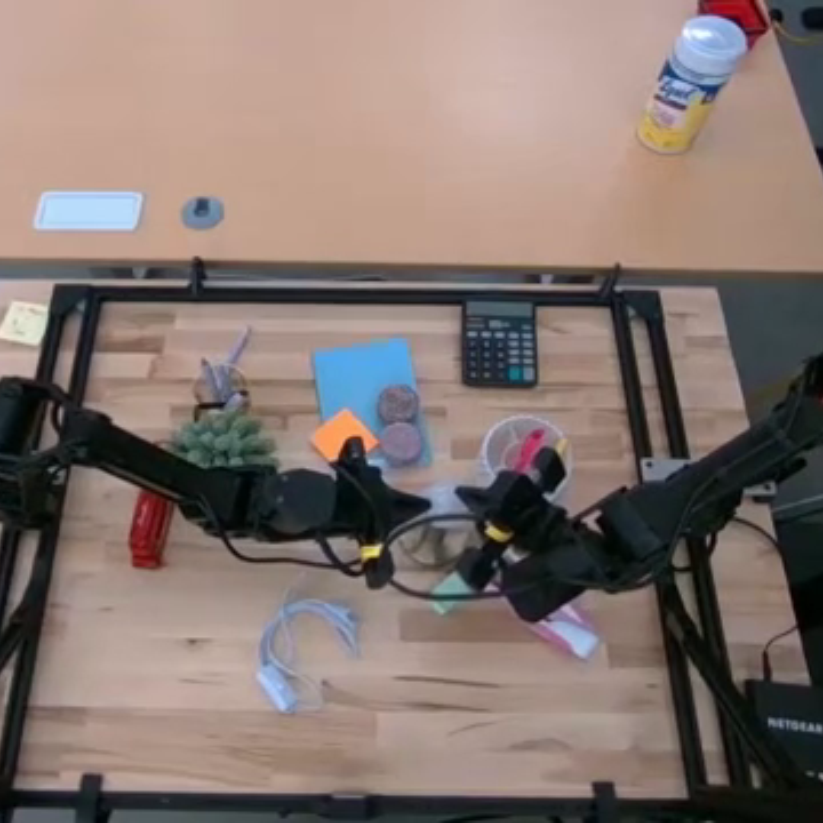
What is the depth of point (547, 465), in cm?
82.8
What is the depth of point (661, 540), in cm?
68.3
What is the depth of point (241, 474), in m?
0.822
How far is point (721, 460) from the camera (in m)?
0.683
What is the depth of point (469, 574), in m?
0.788
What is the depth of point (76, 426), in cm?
70.0
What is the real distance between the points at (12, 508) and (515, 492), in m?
0.611
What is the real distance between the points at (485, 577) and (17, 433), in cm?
50.8
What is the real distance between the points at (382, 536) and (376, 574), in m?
0.063
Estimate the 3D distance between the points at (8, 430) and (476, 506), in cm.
50.7
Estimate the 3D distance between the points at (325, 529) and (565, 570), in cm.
27.8
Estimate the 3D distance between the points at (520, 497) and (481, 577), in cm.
10.4
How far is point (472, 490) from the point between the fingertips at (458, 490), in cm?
2.5
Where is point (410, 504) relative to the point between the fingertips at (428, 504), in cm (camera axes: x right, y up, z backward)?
-2.3, 0.1, 0.8
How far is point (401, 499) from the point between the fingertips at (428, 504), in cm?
4.2
